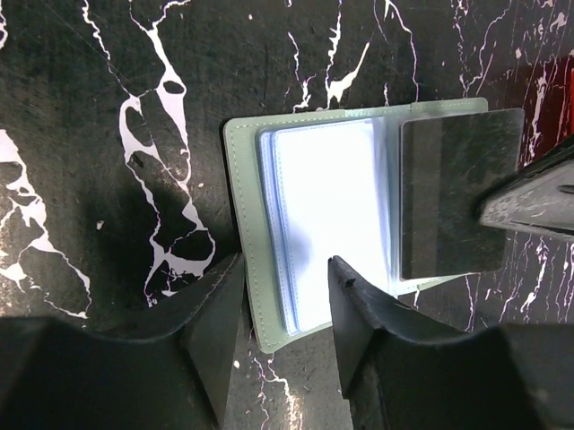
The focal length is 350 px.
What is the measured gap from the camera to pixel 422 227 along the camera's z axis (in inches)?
7.07

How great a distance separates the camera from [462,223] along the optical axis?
17.8cm

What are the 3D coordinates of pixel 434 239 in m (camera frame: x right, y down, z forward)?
(0.076, 0.011, 0.181)

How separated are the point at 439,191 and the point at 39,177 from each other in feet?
0.548

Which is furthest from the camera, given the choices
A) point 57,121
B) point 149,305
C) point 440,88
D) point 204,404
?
point 440,88

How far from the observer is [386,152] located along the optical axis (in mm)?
180

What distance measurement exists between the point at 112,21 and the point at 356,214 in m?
0.128

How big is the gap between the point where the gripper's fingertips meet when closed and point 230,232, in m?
0.026

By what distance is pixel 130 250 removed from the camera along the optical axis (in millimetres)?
131

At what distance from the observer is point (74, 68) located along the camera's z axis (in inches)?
4.50

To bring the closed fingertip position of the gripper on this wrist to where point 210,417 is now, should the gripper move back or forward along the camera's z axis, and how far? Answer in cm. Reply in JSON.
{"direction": "back", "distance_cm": 5.1}

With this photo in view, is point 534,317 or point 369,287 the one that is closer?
point 369,287

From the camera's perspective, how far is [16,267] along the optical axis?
0.114 meters

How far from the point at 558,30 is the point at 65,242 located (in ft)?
1.085

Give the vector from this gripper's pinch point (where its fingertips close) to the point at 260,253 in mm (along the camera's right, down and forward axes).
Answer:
(-10, -3, 7)

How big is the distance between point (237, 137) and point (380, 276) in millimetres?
105

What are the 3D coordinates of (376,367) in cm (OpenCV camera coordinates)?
(1.9, 3.2, 7.5)

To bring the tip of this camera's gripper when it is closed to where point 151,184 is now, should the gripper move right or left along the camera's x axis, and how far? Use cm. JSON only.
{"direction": "left", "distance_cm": 5.0}

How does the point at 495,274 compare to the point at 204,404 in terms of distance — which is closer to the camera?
the point at 204,404

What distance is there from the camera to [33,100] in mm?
110

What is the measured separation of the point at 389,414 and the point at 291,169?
10.6 centimetres

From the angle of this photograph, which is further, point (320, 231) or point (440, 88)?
point (440, 88)

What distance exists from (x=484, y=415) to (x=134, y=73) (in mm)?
136

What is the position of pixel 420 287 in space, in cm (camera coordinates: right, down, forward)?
(8.1, 4.2, 21.4)

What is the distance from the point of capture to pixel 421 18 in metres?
0.184

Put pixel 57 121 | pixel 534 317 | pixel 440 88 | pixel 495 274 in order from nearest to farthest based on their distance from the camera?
pixel 57 121 < pixel 440 88 < pixel 495 274 < pixel 534 317

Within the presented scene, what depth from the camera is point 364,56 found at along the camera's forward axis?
0.557 ft
